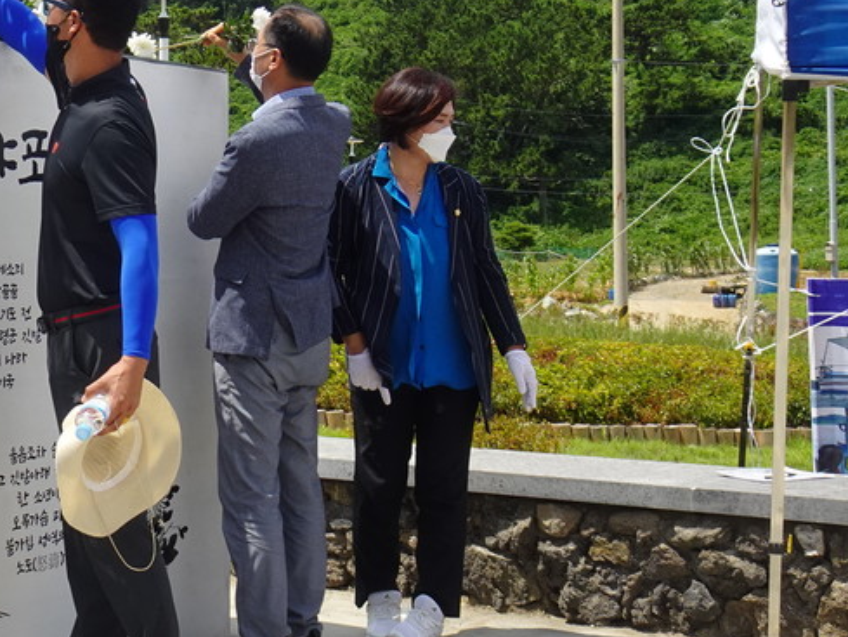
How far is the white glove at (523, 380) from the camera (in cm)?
466.0
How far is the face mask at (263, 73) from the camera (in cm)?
442.0
